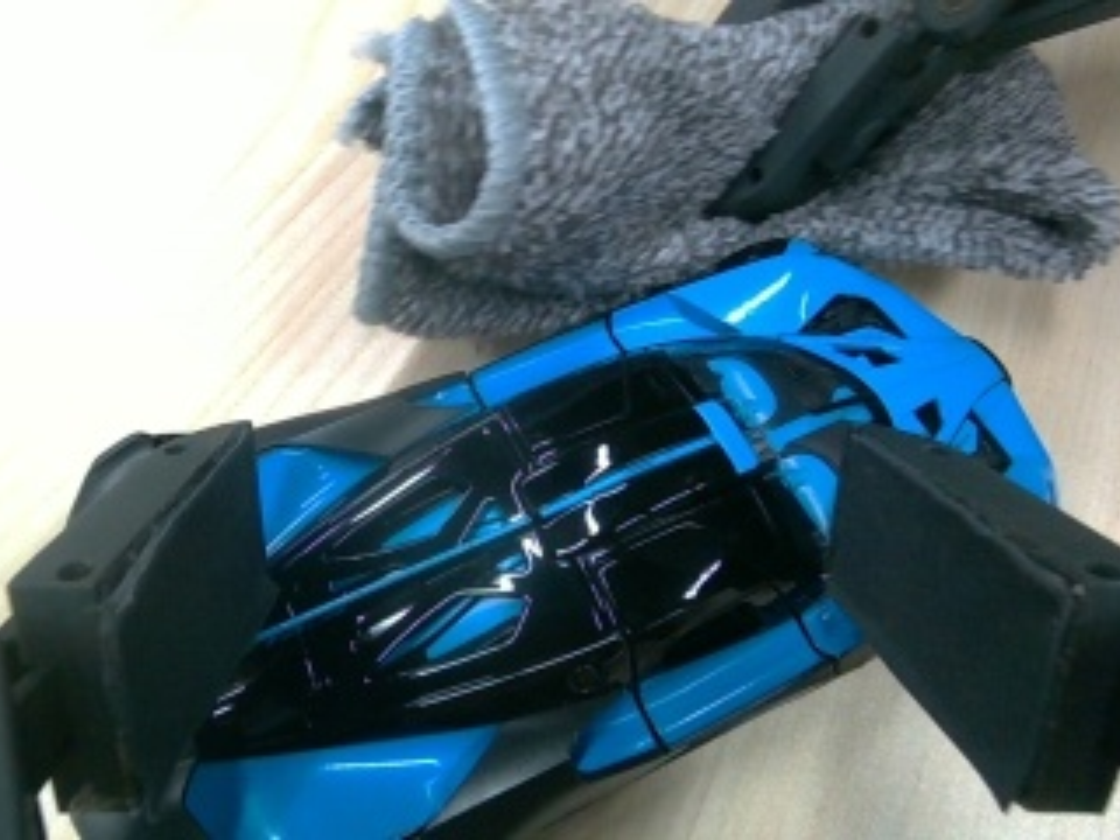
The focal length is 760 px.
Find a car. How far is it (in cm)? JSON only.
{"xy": [547, 516], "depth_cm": 10.2}
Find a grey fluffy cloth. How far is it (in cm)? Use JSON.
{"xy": [568, 117], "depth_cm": 11.5}
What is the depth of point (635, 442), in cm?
10.8
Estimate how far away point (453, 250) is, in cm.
12.0
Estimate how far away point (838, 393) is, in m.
0.109
